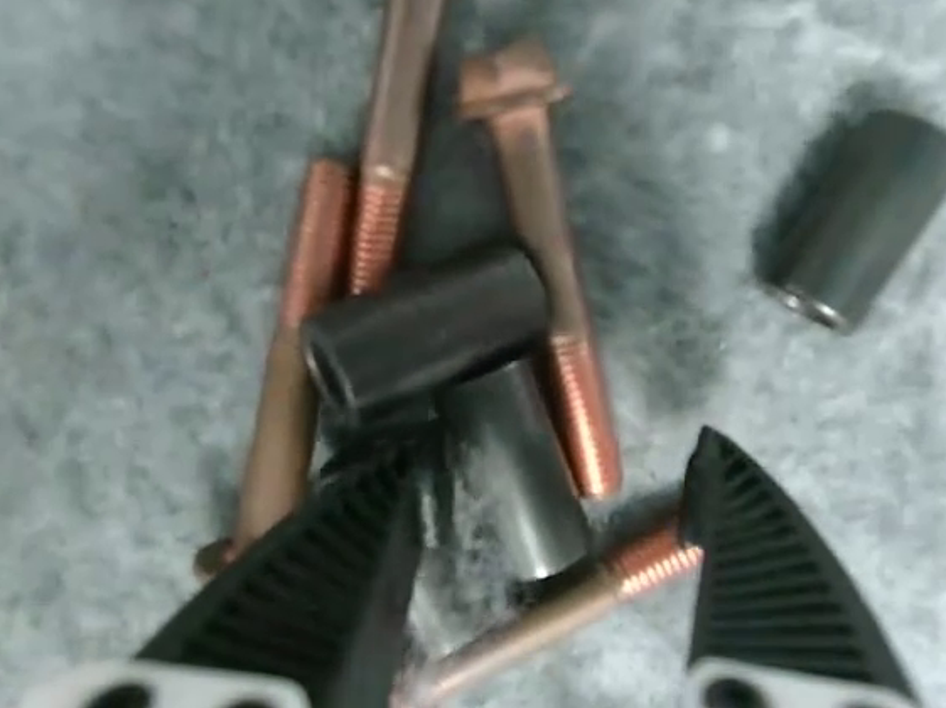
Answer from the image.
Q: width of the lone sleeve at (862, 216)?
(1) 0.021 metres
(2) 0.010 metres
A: 1
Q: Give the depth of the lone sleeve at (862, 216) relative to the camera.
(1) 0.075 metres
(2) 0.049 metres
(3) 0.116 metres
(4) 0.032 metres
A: 3
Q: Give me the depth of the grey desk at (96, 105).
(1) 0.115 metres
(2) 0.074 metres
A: 1
